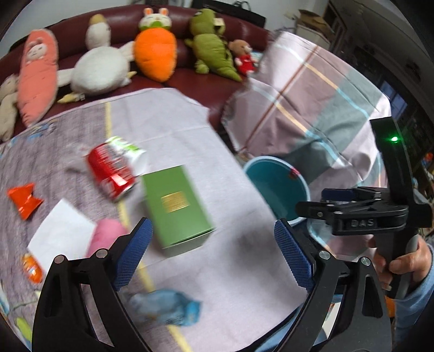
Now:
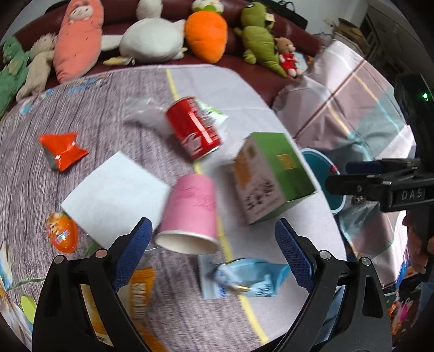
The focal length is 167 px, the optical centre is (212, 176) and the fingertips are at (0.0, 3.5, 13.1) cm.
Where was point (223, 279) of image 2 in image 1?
[134, 307]
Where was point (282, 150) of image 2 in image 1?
[172, 188]
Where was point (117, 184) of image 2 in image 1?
[60, 229]
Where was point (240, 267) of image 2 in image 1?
[158, 297]
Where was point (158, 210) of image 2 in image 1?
[88, 249]
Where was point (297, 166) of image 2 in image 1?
[190, 204]
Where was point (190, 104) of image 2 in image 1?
[99, 152]
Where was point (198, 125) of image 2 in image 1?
[108, 171]
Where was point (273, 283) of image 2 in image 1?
[185, 314]
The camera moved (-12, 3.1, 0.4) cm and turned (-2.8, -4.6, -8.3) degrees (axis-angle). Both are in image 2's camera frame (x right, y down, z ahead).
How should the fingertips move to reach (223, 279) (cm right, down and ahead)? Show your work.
Same point in image 1: (134, 307)
Lens distortion: too large to triangulate
Depth ≈ 15.6 cm
Right of the camera ≈ 1.1 cm
Down from the camera ≈ 11.2 cm
Offset = (right, down, depth) - fingertips = (1.1, 11.2, 15.6) - (0.0, 3.5, 13.1) = (1.1, 7.7, 2.5) cm
Between the fingers? no
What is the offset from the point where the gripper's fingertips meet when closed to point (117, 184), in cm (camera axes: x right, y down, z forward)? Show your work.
Same point in image 1: (60, 229)
Lens distortion: too large to triangulate
Depth ≈ 20.2 cm
Right of the camera ≈ -13.0 cm
Down from the camera ≈ 1.1 cm
Offset = (right, down, depth) - fingertips = (-13.0, 1.1, 20.2) - (0.0, 3.5, 13.1) = (-13.0, -2.4, 7.1) cm
Between the fingers? no
